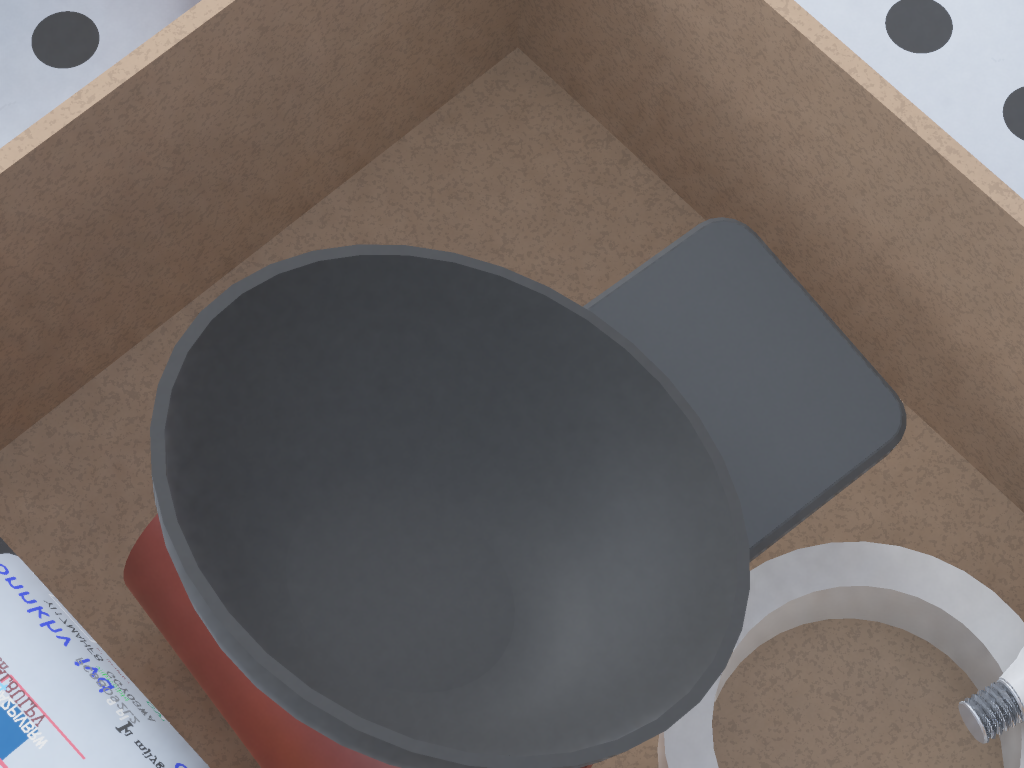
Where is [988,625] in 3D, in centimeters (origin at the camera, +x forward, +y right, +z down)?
(62.8, 11.9, 6.0)

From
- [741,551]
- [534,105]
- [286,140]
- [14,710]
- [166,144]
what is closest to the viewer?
[14,710]

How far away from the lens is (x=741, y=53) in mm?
623

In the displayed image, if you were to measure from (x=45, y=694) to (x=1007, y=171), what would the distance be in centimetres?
33.6

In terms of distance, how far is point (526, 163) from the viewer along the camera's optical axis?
0.71 meters

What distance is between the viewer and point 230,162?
2.137 feet

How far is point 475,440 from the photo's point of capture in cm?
58.2

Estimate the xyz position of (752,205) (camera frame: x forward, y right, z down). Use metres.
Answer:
(0.674, 0.065, -0.048)

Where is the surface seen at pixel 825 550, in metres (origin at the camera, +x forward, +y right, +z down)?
(0.636, 0.079, 0.042)

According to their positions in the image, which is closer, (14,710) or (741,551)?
(14,710)

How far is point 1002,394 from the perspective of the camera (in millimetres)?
632

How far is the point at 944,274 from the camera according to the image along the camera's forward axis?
615 mm

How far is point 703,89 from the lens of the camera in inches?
25.67

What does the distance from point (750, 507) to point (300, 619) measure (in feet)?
0.38

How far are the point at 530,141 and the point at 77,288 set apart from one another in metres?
0.14

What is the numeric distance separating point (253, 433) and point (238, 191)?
0.13 m

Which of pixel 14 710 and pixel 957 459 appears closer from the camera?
pixel 14 710

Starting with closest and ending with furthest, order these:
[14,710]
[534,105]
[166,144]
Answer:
1. [14,710]
2. [166,144]
3. [534,105]

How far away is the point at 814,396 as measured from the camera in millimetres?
603

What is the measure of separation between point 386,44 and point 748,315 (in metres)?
0.13

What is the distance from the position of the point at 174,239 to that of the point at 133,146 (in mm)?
53

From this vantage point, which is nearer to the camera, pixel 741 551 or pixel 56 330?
pixel 741 551

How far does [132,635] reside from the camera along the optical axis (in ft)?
2.13
